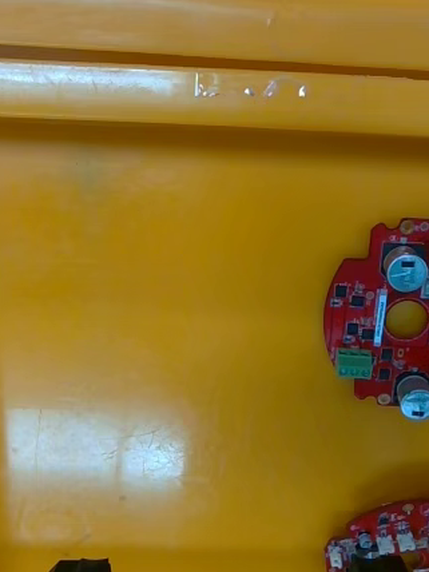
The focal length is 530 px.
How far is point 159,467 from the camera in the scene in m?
0.272

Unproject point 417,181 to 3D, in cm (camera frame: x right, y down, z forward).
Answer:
(8.6, -4.4, 22.2)

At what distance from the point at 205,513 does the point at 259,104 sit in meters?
0.220

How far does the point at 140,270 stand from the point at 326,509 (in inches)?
6.56

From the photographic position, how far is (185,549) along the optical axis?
29.1cm

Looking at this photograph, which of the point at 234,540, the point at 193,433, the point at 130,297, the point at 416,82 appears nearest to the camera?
the point at 416,82

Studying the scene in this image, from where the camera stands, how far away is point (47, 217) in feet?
0.755

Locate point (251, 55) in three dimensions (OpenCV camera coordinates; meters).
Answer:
(0.010, -0.063, 0.149)

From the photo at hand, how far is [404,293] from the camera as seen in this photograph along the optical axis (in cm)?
23.1

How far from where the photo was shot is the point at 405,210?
0.742 ft

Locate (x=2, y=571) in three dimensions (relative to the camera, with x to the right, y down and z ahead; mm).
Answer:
(-125, 167, 298)

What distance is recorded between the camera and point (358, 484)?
0.274 meters

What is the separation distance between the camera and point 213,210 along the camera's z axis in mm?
228

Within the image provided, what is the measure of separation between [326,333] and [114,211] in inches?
4.33

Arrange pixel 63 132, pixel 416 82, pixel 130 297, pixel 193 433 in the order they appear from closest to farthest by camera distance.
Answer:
pixel 416 82 < pixel 63 132 < pixel 130 297 < pixel 193 433

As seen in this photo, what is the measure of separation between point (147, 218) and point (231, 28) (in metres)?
0.098

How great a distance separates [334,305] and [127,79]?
134mm

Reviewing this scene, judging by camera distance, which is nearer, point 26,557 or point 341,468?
point 341,468

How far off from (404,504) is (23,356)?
0.679 feet

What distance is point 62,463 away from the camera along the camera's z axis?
0.894ft

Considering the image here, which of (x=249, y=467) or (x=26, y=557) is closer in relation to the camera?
(x=249, y=467)

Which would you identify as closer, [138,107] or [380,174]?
[138,107]

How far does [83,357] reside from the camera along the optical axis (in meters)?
0.252
